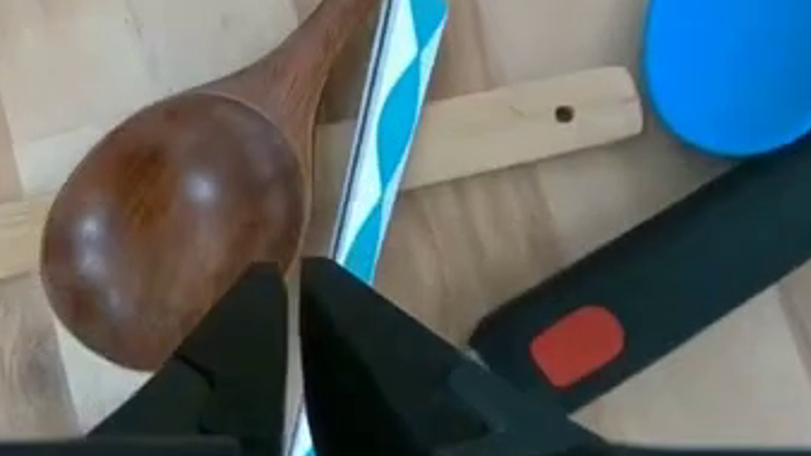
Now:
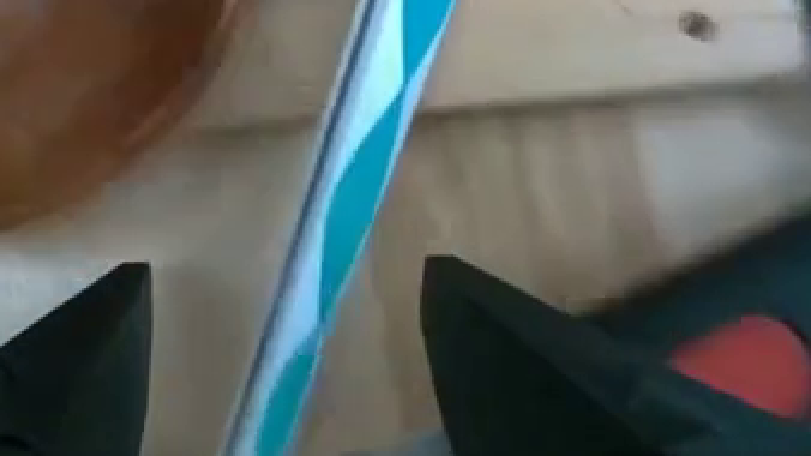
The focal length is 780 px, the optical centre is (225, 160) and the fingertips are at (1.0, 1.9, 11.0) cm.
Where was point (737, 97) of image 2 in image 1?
[605, 150]
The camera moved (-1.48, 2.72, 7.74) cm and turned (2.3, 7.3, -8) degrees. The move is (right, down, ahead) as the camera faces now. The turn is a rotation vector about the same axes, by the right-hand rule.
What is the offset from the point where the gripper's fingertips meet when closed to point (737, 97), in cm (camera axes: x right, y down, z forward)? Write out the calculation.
Same point in image 1: (605, 150)
Lens distortion: small
Without the rotation = (605, 150) rotated by (-2.3, -7.3, 8) degrees = (485, 225)
Shift in x = 485 - 737 = -252 px
Pixels from centre = 485 - 225 = 260 px
Depth = (focal length · move right - pixels from centre · move ahead) / shift = (780 · (-1.48) - 260 · 7.74) / (-252) = (-1154.4 - 2012.4) / (-252) = -3166.8 / (-252) = 12.6 cm
Right of the camera = (x - centre x) · depth / focal length = (737 - 225) · 12.6 / 780 = 8.3 cm
Down from the camera = (y - centre y) · depth / focal length = (97 - 160) · 12.6 / 780 = -1.0 cm
Offset = (right, down, depth) - fingertips = (8.3, -1.0, 12.6) - (1.0, 1.9, 11.0) = (7.3, -2.9, 1.6) cm
Would closing now pinch that exact spot? no
